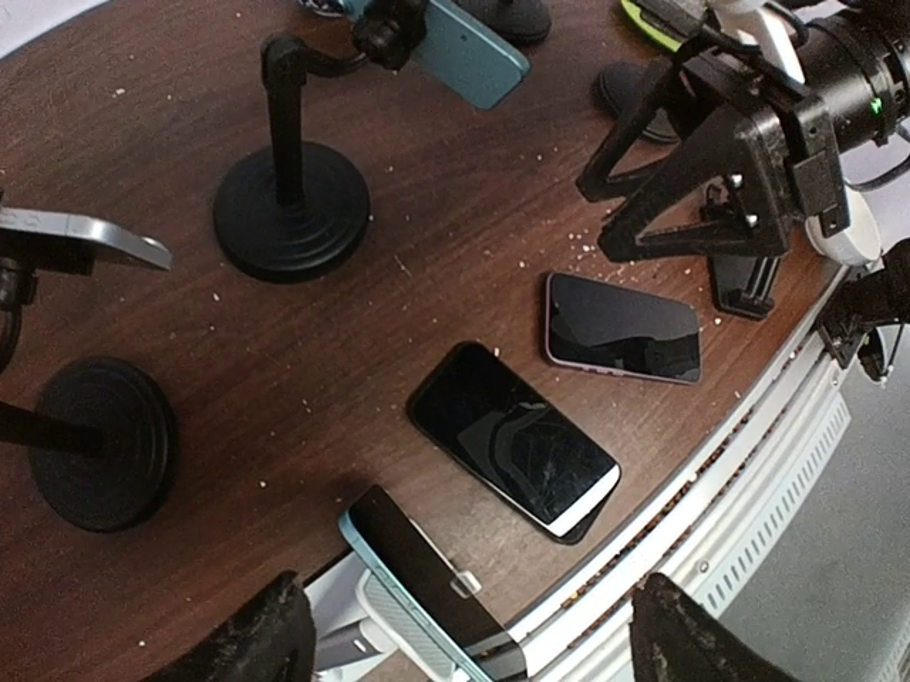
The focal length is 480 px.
Does the black gooseneck phone stand @ (292, 205) have to be pushed rightward to align with the gripper, assuming the gripper remains in place?
A: Yes
B: No
Answer: A
Which way do we move the dark phone @ (602, 327) to line it up with the gripper, right or left in the photo?
A: left
B: right
Answer: A
On the screen, to get to the black gooseneck phone stand @ (292, 205), which vertical direction does the dark phone @ (602, 327) need to take?
A: down
B: up
Answer: B
